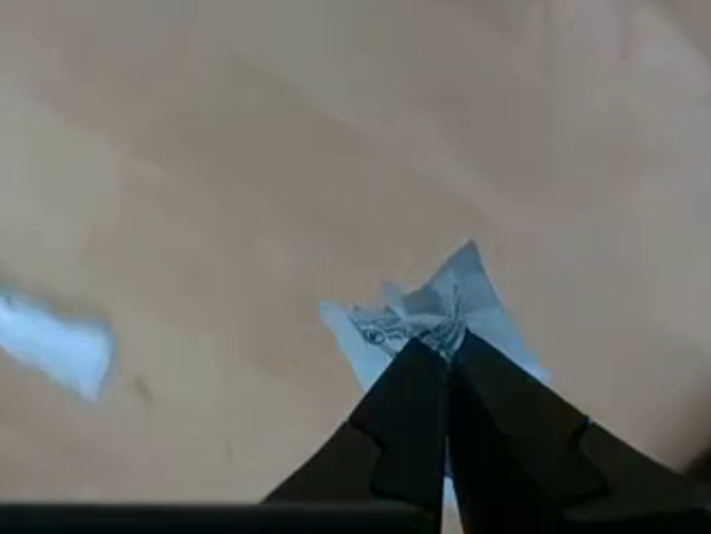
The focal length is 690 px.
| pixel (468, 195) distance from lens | 22.3 cm. |
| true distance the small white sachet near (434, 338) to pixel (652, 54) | 14.4 cm. |
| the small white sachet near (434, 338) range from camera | 10.2 cm. |
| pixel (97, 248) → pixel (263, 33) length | 9.6 cm. |
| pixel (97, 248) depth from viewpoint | 24.2 cm. |
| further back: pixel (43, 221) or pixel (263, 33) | Pixel (43, 221). |
